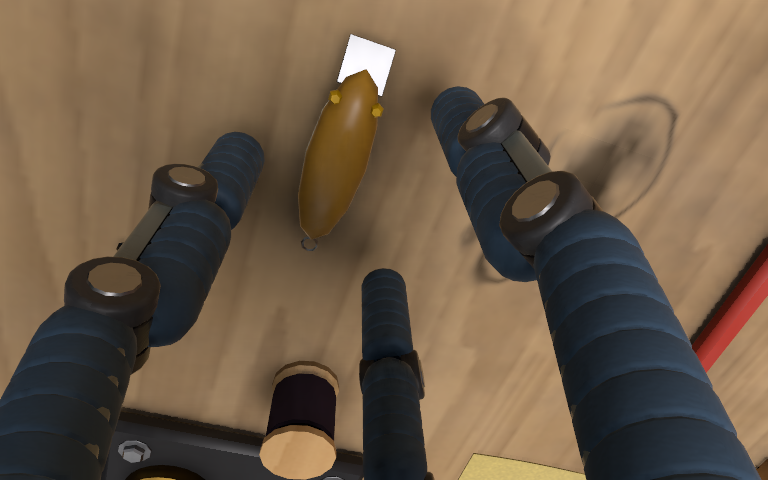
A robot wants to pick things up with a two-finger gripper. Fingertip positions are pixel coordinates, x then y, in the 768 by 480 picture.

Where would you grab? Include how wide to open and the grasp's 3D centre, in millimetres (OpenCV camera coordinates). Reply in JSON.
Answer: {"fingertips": [[276, 135], [393, 169]], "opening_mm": 44, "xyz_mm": [-17, -31, 197]}

